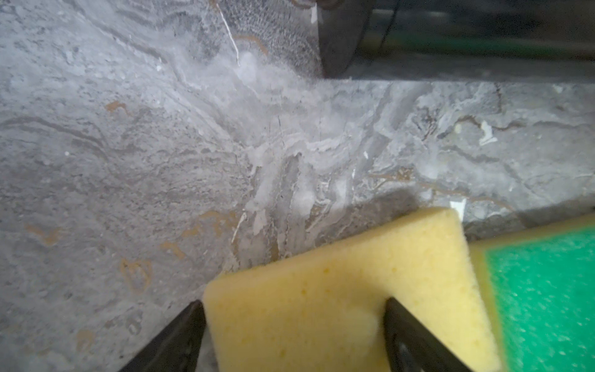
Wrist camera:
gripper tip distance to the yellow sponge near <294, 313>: 0.4 inches
